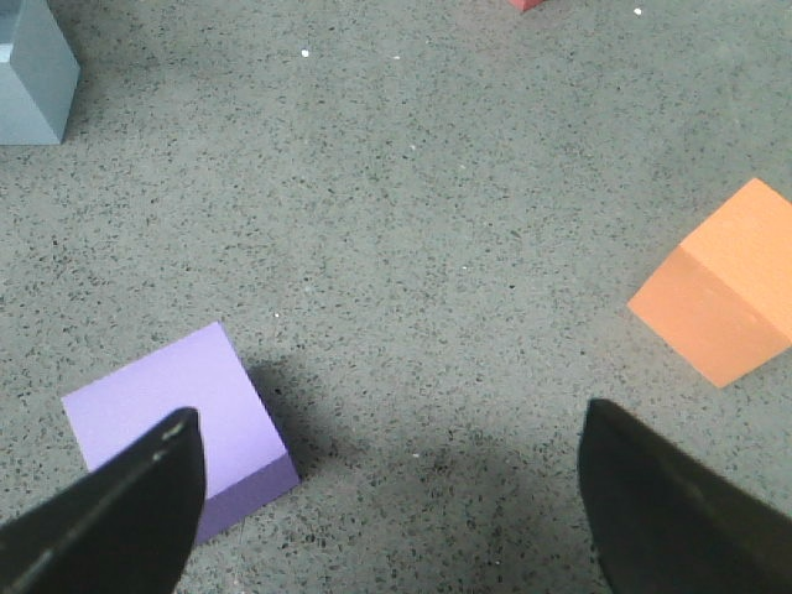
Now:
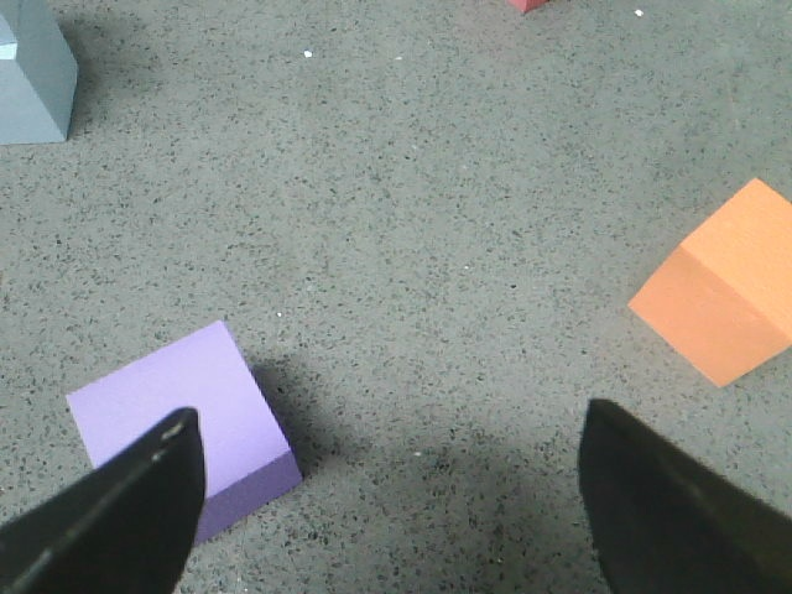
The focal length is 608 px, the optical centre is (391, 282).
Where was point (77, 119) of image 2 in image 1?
[73, 119]
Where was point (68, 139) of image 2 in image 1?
[64, 139]
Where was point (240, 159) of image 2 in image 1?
[238, 159]
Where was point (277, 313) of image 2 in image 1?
[275, 314]
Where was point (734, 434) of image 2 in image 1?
[733, 435]
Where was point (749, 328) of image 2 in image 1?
[748, 329]
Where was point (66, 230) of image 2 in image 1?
[62, 231]
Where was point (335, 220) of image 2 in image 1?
[333, 221]
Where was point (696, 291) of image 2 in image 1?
[695, 291]
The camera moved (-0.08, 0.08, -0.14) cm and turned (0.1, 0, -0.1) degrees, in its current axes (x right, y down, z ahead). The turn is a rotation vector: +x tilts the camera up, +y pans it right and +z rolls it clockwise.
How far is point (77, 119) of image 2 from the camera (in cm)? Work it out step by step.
In image 1: (73, 119)
Lens distortion: small
With the camera's turn undone = (73, 119) rotated by (-0.1, 0, 0.1) degrees = (73, 120)
Shift in x = 73 - 77 = -4 px, too small to triangulate
Depth by eye ~ 35.7 cm
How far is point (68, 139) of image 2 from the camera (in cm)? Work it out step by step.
In image 1: (64, 139)
Lens distortion: small
With the camera's turn undone = (64, 139) rotated by (-0.1, 0, 0.1) degrees = (64, 140)
Shift in x = 64 - 68 = -4 px, too small to triangulate
Depth by eye ~ 35.0 cm
